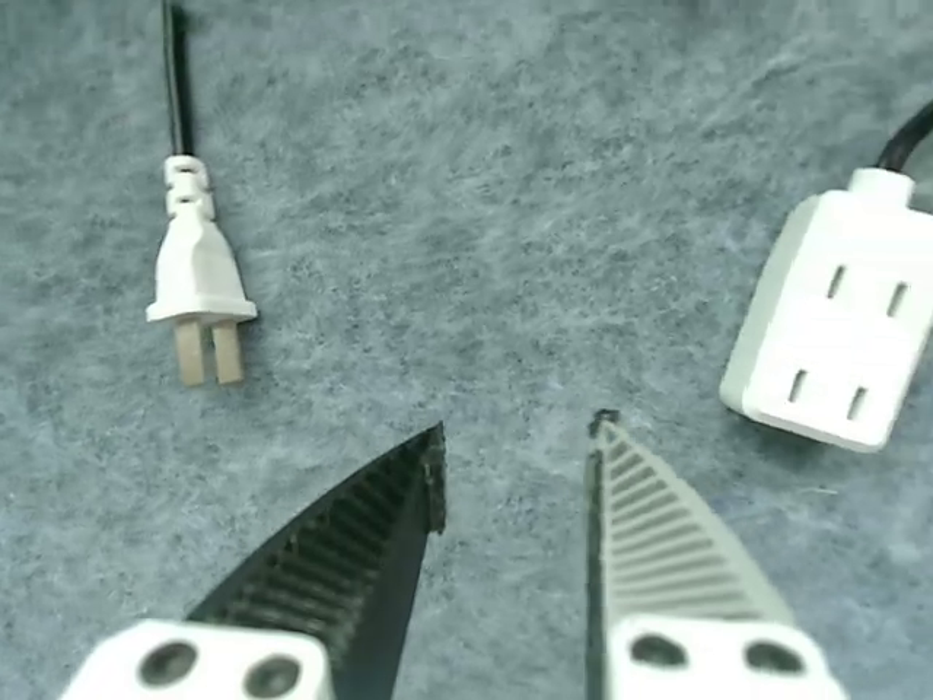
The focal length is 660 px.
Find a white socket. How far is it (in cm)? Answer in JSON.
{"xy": [838, 328], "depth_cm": 12.9}
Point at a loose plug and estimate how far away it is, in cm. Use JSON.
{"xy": [197, 279], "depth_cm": 14.4}
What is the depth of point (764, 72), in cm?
14.4
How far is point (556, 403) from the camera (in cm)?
15.6
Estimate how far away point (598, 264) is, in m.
0.15
